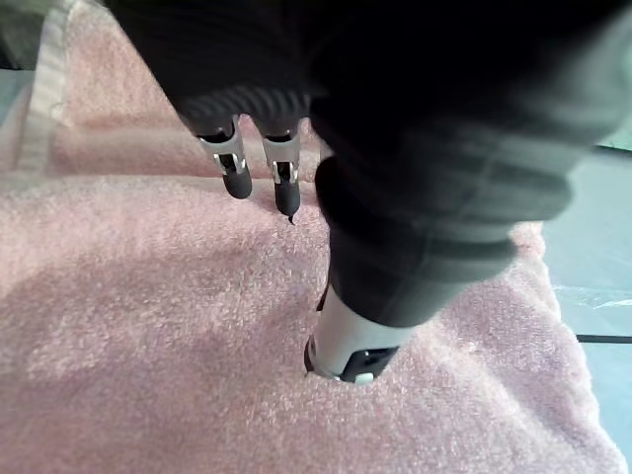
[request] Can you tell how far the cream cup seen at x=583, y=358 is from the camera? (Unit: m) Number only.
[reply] Cream cup not visible.
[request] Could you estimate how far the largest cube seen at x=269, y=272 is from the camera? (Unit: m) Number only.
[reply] Not in frame.
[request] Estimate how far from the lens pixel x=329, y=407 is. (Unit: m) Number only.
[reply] 0.138
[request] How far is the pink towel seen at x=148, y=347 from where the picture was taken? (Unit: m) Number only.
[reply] 0.147
